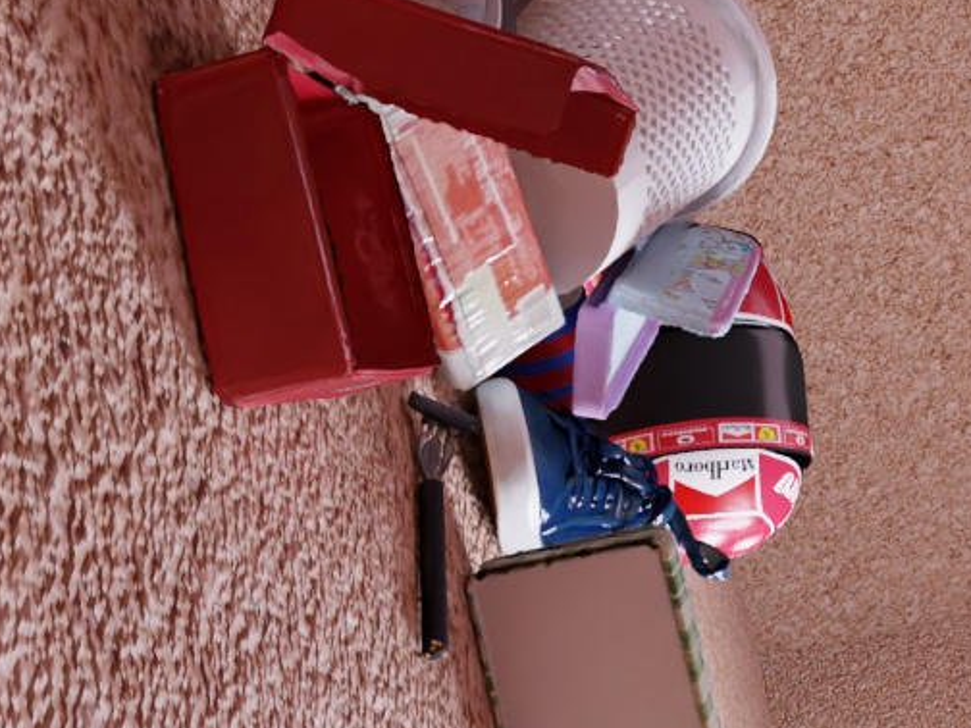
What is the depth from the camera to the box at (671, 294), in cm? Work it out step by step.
Edge pixels: (571, 405), (760, 245)
True span across the line of sight ~ 15.9 cm
Span in the image = sqrt((760 - 571)**2 + (405 - 245)**2) = 248 px
Focal length ~ 1770 px
Depth = focal length * true span / span in the image = 1770 * 15.9 / 248 = 113.5 cm
